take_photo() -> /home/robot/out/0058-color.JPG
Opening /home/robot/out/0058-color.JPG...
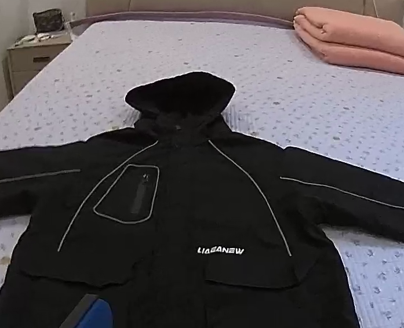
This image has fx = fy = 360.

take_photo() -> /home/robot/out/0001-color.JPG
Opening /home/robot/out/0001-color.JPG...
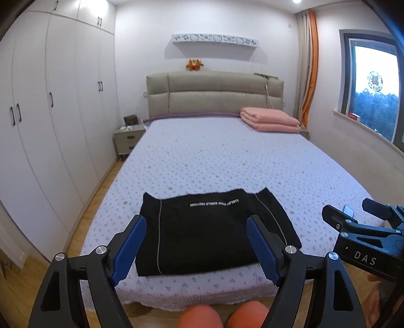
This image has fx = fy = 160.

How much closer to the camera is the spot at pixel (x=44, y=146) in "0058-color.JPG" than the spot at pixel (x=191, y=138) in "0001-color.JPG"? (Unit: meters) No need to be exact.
0.48 metres
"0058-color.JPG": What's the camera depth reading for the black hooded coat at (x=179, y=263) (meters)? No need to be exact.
0.47 metres
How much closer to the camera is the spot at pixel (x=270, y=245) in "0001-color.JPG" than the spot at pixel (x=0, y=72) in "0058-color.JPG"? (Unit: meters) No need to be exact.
1.74 metres
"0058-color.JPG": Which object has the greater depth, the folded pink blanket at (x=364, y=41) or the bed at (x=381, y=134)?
The folded pink blanket
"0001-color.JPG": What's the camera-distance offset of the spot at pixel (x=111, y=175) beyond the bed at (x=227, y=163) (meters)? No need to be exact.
0.79 metres
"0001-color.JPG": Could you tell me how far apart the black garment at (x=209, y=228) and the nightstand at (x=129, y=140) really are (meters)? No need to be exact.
1.80 metres
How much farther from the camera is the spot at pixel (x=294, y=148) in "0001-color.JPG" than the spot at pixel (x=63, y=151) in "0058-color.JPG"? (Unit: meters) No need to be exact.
0.42 metres
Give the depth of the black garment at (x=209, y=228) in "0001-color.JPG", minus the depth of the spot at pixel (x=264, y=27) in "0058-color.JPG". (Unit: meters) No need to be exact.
-1.29 metres
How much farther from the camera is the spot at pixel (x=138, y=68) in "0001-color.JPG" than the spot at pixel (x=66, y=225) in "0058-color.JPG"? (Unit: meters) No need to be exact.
1.27 metres
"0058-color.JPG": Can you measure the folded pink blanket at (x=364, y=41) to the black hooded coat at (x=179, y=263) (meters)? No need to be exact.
1.27 metres
